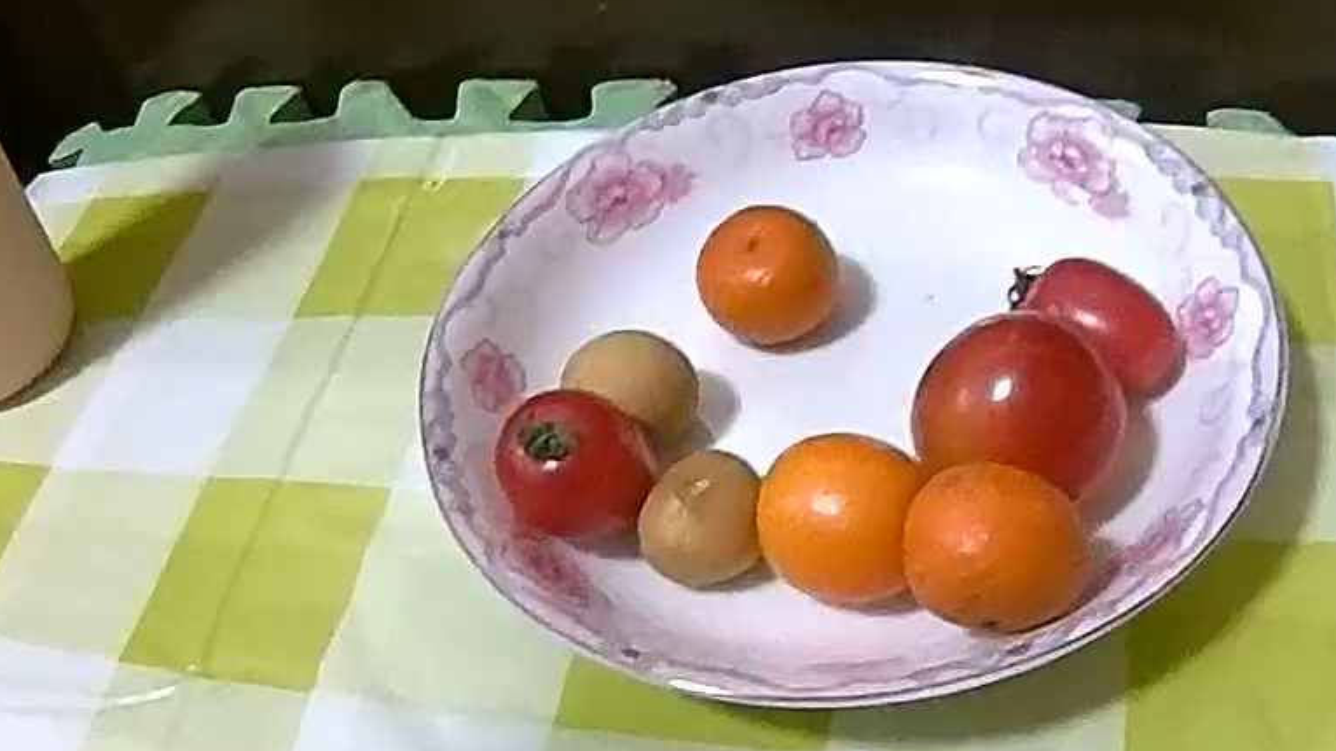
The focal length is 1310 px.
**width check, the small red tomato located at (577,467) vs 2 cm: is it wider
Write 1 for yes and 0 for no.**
1

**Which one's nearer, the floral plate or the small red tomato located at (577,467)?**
The small red tomato

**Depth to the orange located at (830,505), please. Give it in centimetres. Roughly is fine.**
Around 24 cm

